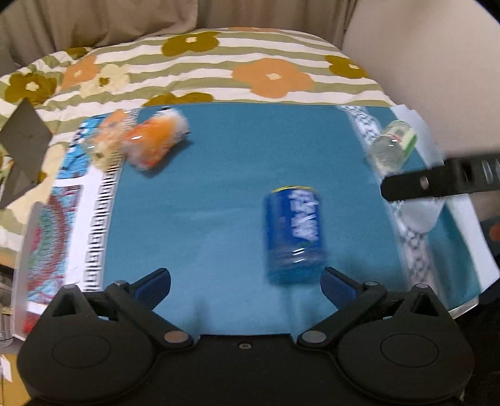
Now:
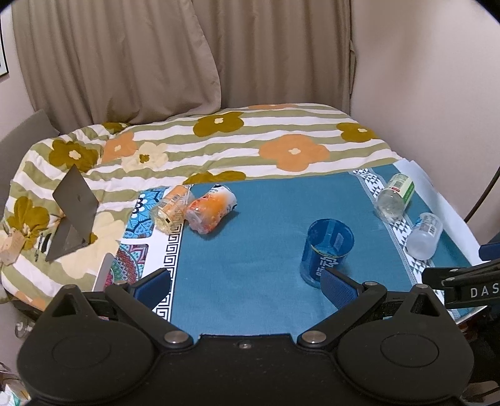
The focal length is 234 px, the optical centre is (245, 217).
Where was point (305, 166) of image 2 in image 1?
[284, 93]
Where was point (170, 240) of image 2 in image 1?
[106, 178]
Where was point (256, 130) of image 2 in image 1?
[232, 51]
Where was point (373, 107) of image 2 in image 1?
[369, 47]
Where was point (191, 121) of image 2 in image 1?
[160, 40]
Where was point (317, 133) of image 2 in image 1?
[302, 61]
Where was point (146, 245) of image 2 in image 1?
[80, 187]
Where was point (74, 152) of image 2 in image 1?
[32, 83]
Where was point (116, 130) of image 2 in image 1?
[80, 54]
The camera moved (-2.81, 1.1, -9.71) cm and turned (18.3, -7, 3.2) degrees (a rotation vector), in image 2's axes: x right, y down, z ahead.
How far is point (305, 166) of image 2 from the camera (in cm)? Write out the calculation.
Same point in image 1: (284, 93)
Lens distortion: too large to triangulate
Estimated depth ≈ 85.9 cm
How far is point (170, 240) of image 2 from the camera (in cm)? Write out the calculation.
Same point in image 1: (106, 178)
Lens distortion: too large to triangulate
Estimated depth ≈ 41.9 cm
